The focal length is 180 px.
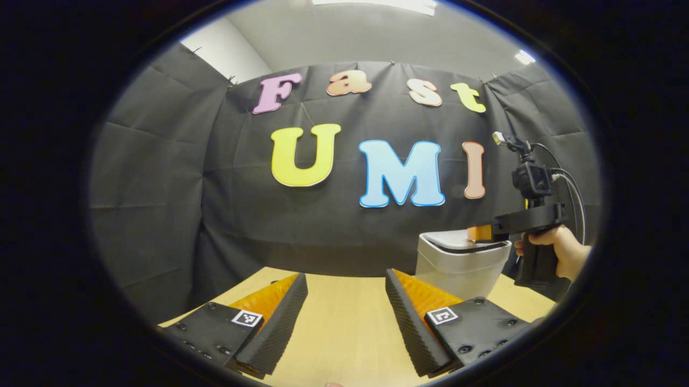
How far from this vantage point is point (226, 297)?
43.8 cm

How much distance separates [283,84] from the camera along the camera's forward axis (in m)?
0.836

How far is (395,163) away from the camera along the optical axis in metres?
0.722

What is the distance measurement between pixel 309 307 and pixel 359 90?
1178 mm

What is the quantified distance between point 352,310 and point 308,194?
571mm

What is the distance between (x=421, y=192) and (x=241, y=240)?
3.099ft

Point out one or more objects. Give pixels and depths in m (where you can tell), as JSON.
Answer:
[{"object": "white desktop bin", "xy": [460, 263], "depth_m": 0.268}, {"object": "wooden table", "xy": [344, 328], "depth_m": 0.376}, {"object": "cable", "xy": [571, 183]}]

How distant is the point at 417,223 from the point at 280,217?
626 mm

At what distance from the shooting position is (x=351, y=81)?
78.1cm

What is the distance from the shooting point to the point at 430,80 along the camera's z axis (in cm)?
72.1

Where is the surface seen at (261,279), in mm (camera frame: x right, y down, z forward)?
(-370, 419, 647)

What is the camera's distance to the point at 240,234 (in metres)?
0.792

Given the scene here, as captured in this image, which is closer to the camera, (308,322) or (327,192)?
(308,322)

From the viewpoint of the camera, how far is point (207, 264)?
0.799 meters

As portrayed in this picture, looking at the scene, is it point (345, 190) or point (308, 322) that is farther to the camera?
point (345, 190)

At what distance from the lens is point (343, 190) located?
2.450 feet

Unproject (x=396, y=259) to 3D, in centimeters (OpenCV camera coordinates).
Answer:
(25.0, 32.0, 72.9)
